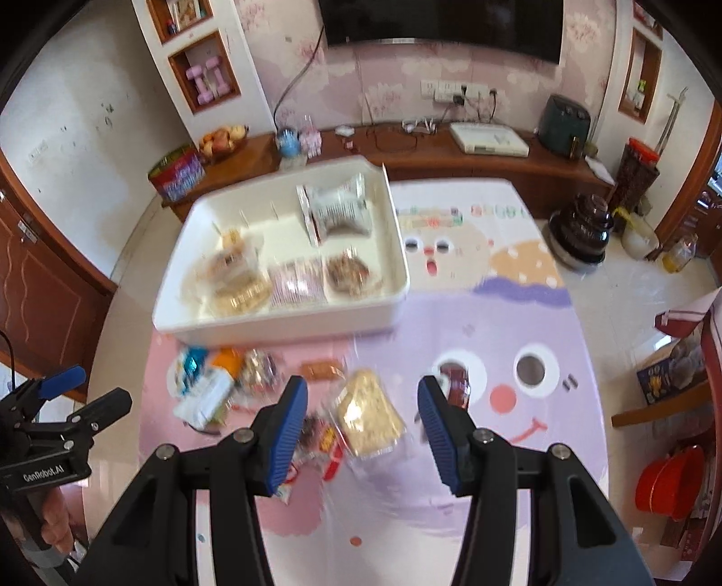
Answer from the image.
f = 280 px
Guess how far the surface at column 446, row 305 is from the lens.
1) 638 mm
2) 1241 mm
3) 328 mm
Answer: 3
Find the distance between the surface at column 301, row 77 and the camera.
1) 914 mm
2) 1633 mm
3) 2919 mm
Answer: 1
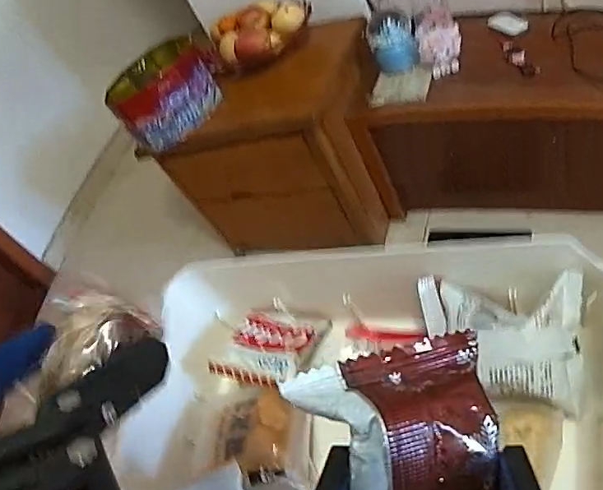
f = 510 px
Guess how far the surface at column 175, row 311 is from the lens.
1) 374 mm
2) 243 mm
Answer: 1
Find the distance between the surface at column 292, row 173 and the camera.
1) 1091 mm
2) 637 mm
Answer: 1
